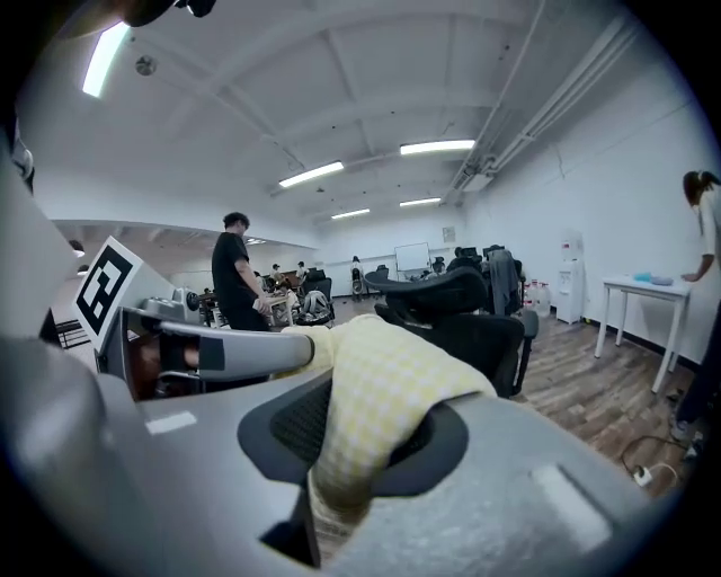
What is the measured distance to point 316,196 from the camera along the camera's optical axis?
4485 millimetres

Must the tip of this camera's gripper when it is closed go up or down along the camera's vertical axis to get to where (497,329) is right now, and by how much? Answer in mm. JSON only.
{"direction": "down", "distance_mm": 52}

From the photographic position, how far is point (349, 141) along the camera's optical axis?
2.689m

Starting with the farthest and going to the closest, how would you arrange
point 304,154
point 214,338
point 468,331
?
point 304,154
point 468,331
point 214,338

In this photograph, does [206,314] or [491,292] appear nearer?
[491,292]

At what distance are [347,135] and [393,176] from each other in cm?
176.7

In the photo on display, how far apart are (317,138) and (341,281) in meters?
4.262

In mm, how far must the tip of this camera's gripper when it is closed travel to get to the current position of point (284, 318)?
3960

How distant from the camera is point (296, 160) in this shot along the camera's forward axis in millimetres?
2364

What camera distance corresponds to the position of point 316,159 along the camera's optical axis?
3.062 meters

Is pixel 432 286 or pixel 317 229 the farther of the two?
pixel 317 229

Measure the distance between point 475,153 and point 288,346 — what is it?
4399 mm

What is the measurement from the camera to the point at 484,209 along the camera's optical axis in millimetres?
3637

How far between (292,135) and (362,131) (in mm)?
1243

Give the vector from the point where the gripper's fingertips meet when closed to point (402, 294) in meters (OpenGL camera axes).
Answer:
(0.107, 0.031, -0.261)

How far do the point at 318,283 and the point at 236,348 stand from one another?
2.632 meters

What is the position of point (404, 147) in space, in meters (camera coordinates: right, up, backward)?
(0.697, 2.019, -2.049)

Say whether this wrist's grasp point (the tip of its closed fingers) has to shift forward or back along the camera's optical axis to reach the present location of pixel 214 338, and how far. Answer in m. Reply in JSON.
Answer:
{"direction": "back", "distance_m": 0.028}

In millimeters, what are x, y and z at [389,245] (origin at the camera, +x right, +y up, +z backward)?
(1069, 1332, -5591)

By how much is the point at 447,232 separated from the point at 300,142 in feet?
16.428

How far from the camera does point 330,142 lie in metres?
2.646

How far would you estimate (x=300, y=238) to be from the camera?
200.43 inches

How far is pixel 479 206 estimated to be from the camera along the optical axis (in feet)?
12.757

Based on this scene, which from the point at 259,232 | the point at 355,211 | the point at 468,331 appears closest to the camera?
the point at 468,331

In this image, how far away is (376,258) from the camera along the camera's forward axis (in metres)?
5.681

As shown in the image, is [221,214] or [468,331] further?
[221,214]

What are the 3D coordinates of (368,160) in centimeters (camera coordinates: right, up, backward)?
(24.6, 265.5, -316.8)
